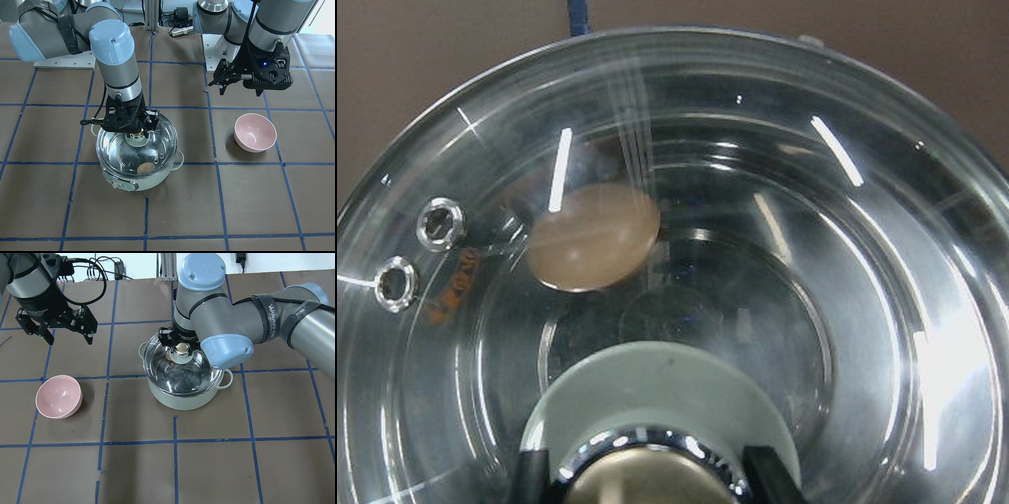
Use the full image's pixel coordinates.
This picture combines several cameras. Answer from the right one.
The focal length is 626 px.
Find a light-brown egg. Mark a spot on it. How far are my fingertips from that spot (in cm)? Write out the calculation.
Where the fingertips would meet: pixel (644, 483), depth ≈ 16.0 cm
Light-brown egg: pixel (594, 235), depth ≈ 26.8 cm
Ahead = object depth − fingertip depth = 26.8 − 16.0 = 10.8 cm
Right of the fingertips ≈ -1.3 cm
Down from the fingertips ≈ -6.7 cm
Distance = √(ahead² + right² + down²) = √(10.8² + (-1.3)² + (-6.7)²) = 12.8 cm
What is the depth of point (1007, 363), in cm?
18.7
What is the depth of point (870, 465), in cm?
26.6
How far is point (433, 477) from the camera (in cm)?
24.0
